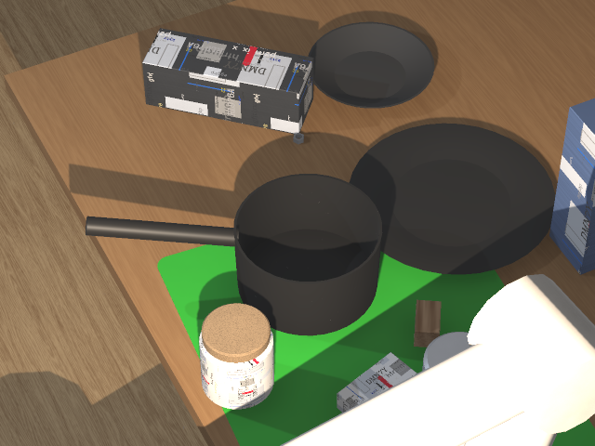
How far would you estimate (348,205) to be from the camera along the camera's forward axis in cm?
210.5

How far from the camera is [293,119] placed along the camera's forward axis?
2.252 m

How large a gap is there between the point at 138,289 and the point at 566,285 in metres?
0.504

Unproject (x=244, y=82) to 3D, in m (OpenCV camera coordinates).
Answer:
(-0.066, -0.176, 2.230)

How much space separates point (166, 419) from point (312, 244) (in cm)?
73.2

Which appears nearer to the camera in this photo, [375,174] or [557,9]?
[375,174]

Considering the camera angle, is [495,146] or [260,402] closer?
[260,402]

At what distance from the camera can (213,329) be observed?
193.1cm

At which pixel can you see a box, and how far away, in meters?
(229, 81), 2.235 meters

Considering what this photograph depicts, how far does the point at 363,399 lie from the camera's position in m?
1.954

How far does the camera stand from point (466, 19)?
2420 millimetres

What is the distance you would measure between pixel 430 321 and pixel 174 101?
1.593ft

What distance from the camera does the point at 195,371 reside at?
6.615 ft

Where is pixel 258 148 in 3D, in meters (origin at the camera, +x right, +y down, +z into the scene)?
(-0.049, -0.094, 2.255)

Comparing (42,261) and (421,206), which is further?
(42,261)

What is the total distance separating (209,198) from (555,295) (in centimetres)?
71.9

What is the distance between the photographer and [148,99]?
7.548ft

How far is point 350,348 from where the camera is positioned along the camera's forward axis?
2037 millimetres
